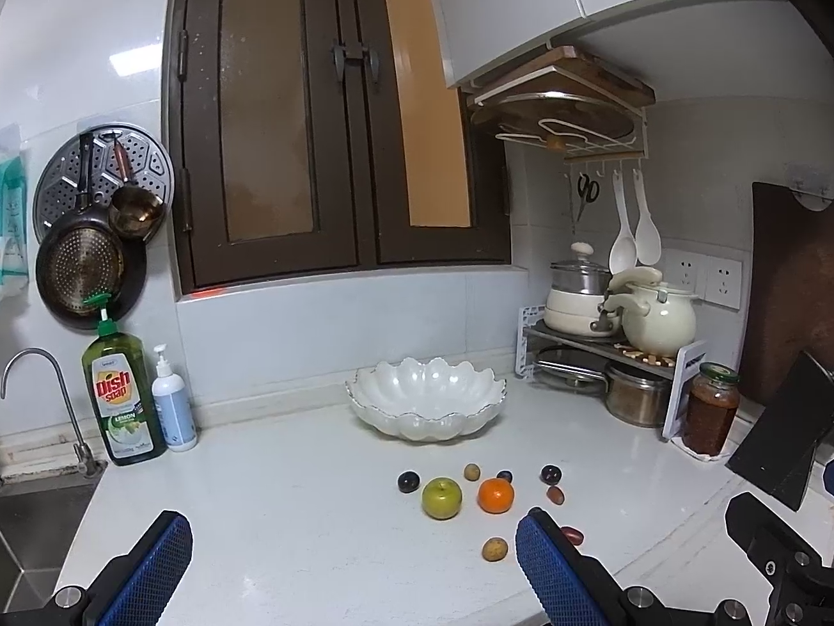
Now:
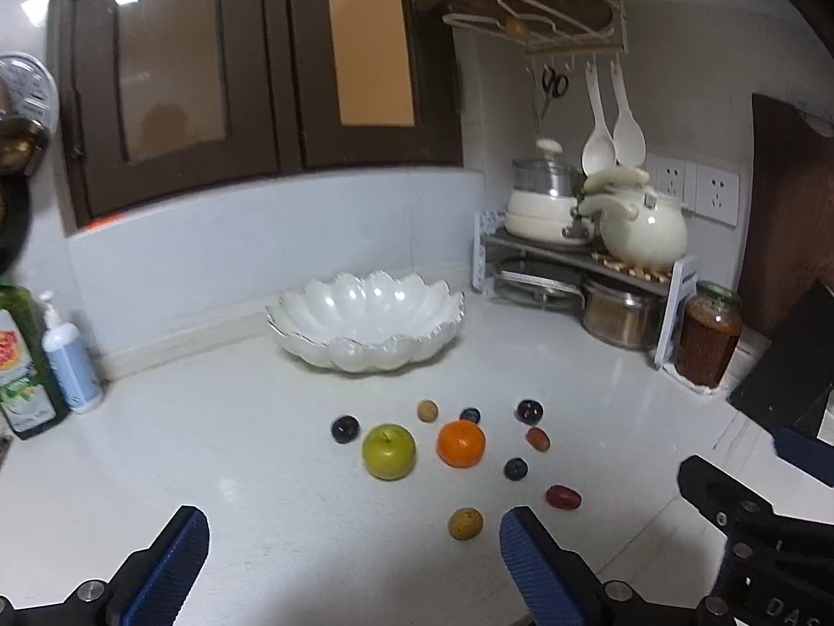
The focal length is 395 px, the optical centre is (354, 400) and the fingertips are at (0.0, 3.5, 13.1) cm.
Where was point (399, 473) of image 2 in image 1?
[449, 514]
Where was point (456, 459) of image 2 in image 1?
[492, 507]
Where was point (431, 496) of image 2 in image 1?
[471, 531]
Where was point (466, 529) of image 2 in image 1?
[495, 553]
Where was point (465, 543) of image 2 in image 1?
[494, 563]
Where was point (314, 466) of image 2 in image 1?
[382, 509]
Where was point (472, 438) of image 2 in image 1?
[504, 491]
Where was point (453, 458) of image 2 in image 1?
[489, 506]
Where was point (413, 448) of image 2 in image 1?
[460, 496]
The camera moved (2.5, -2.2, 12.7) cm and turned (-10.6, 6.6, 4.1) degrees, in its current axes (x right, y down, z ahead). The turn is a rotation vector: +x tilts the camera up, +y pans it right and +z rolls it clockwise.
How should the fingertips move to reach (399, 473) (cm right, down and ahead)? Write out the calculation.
Match in image 1: (449, 514)
Lens distortion: too large to triangulate
Estimated depth ~ 33.9 cm
Right of the camera = (x - centre x) * depth / focal length = (399 - 354) * 33.9 / 395 = 3.9 cm
Down from the camera = (y - centre y) * depth / focal length = (473 - 400) * 33.9 / 395 = 6.3 cm
From the fingertips = (right, down, depth) - fingertips = (3.9, 6.3, 33.9) - (0.0, 3.5, 13.1) = (3.9, 2.8, 20.8) cm
Between the fingers? no
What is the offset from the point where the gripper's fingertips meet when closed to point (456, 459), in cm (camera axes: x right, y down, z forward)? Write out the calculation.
Match in image 1: (492, 507)
Lens distortion: too large to triangulate
Estimated depth ~ 34.9 cm
Right of the camera ~ 9.3 cm
Down from the camera ~ 5.4 cm
From the fingertips = (right, down, depth) - fingertips = (9.3, 5.4, 34.9) - (0.0, 3.5, 13.1) = (9.3, 1.9, 21.8) cm
Between the fingers? no
